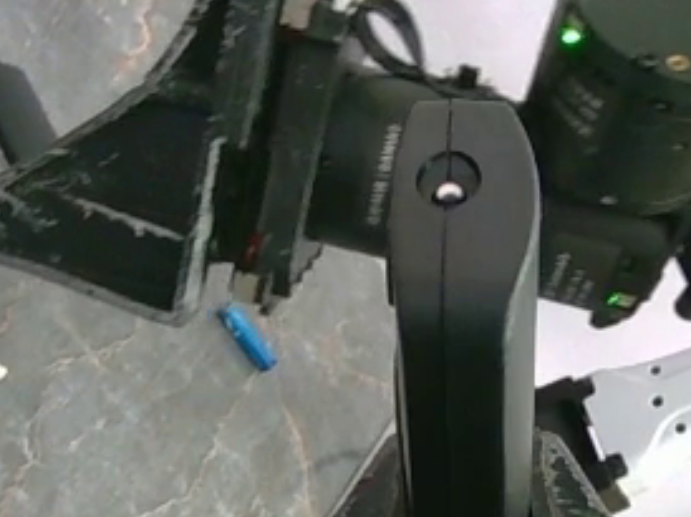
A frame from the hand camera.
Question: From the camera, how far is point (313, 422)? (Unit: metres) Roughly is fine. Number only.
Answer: 0.59

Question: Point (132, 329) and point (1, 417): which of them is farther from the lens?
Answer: point (132, 329)

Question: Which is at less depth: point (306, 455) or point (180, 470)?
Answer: point (180, 470)

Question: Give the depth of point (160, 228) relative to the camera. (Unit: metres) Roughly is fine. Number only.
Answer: 0.29

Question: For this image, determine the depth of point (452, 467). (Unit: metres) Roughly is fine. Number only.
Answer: 0.09

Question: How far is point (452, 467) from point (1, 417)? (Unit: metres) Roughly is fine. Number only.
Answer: 0.32

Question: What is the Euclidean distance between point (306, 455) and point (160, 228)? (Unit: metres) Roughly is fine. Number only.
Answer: 0.30

